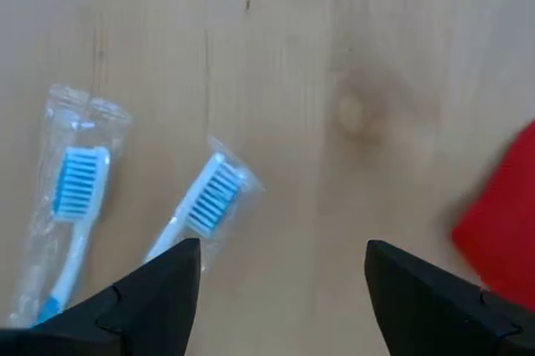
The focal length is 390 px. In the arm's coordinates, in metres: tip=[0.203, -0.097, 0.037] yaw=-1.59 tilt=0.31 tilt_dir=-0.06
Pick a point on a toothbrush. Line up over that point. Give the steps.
Toothbrush: pixel (208, 201)
Spot straight below the gripper: (270, 230)
Gap right in the image ≈ -0.025 m
Gap up in the image ≈ 0.014 m
Image right, in the arm's axes = (cos(yaw), sin(yaw)) = (cos(-1.59), sin(-1.59)) = (-0.019, -1.000)
Image up, in the arm's axes = (-sin(yaw), cos(yaw)) = (1.000, -0.019)
Move = gap right × image right + gap up × image up = -0.025 × (-0.019, -1.000) + 0.014 × (1.000, -0.019) = (0.014, 0.025) m
Goal = tip + move = (0.203, -0.097) + (0.014, 0.025) = (0.217, -0.072) m
Distance to move = √(0.014² + 0.025²) = 0.029 m
Lined up already (within 0.02 m)? 0.029 ≥ 0.02, so no
